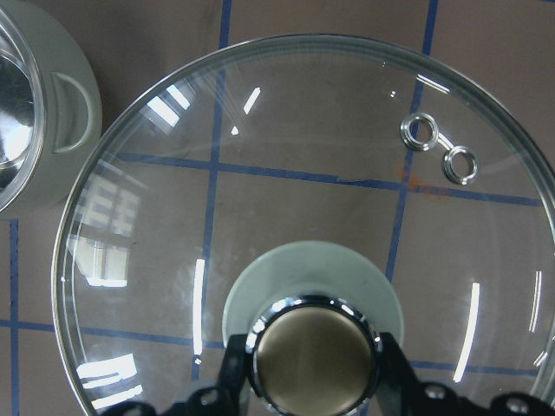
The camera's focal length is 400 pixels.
**Between the point at 312,367 and the point at 74,349, which is further from where the shot was taken?**
The more distant is the point at 74,349.

**From where this photo was taken, how far away is the point at 153,44?**
It's about 46.5 cm away.

**What's the as-the-crow-flies distance from the point at 58,60 to the point at 344,257?**
roughly 35.3 cm

**The point at 344,257 or the point at 126,29, farther from camera?**
The point at 126,29 is the more distant one.

**Checking: how far is the point at 58,60 from my camera right now?**
37.2 cm or so.

**Along the viewing direction, how far away is the point at 272,38?**
Roughly 18.2 cm from the viewpoint.

**how far away is the point at 126,29 from the point at 153,44**
3.6 cm

